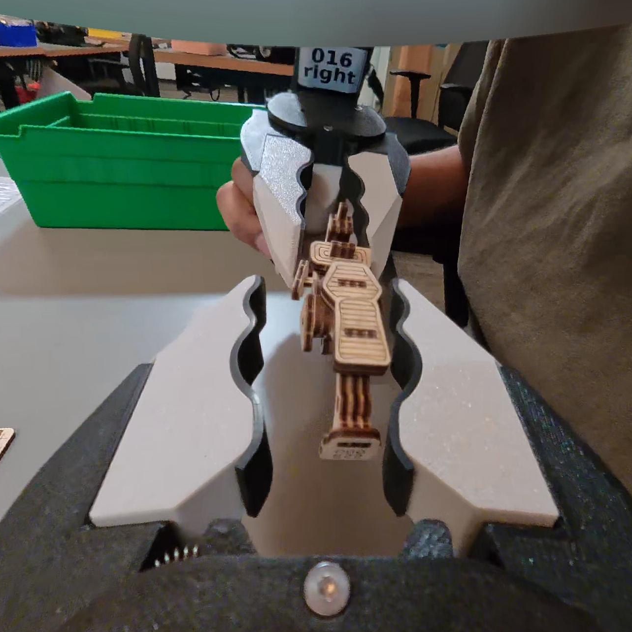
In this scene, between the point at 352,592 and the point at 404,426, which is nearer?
the point at 352,592

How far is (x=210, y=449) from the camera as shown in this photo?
0.241 ft

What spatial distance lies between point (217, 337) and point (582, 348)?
0.141 metres

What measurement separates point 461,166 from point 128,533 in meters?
0.388

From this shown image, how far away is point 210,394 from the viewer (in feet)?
0.279

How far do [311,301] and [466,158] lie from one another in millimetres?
284

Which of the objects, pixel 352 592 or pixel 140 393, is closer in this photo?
pixel 352 592

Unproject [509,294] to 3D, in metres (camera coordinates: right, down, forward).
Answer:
(0.102, -0.011, 0.203)

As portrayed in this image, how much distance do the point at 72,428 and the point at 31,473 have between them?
0.029 meters

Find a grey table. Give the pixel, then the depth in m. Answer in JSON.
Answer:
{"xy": [30, 337], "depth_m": 0.292}

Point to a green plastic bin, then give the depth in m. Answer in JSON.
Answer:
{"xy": [127, 163], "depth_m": 0.397}

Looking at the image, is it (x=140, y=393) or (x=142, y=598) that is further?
(x=140, y=393)

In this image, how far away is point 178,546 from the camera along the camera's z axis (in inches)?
2.49

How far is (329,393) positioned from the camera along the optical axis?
0.262m

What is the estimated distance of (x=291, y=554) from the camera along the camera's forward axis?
180 mm

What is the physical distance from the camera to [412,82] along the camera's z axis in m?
2.258

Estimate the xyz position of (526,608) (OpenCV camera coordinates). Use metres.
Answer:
(0.026, 0.036, 0.047)

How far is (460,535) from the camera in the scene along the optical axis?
6.4 centimetres

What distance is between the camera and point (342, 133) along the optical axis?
0.228 metres
